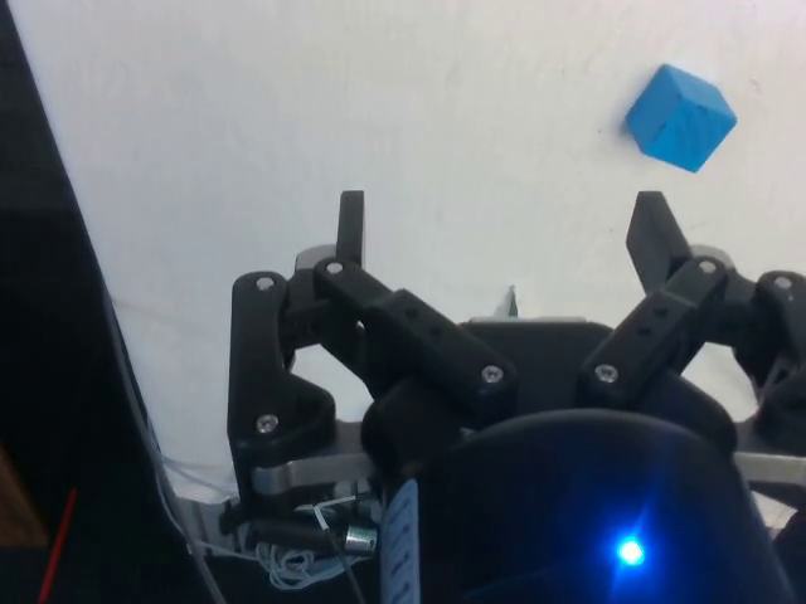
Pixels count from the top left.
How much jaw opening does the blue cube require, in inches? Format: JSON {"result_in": 2.6}
